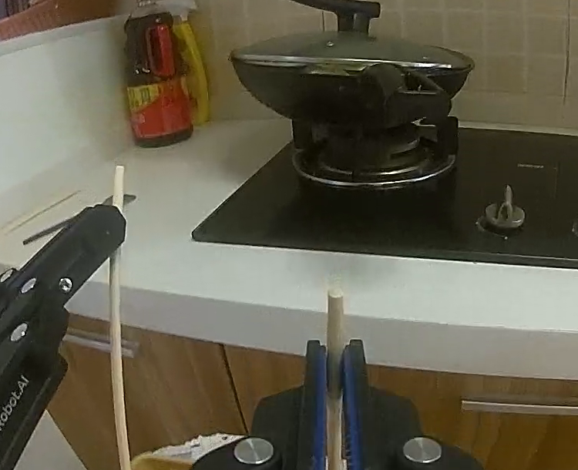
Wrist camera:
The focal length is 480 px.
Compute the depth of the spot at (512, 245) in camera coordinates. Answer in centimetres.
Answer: The spot at (512, 245) sits about 39.6 centimetres away.
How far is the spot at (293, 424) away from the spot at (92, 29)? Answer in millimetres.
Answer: Around 844 millimetres.
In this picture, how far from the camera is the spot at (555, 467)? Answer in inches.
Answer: The depth is 14.8 inches.
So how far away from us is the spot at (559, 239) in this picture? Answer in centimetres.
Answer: Approximately 39.4 centimetres.
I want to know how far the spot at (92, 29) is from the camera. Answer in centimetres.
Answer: The camera is 73.9 centimetres from the spot at (92, 29).
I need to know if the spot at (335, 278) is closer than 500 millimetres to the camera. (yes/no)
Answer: Yes.
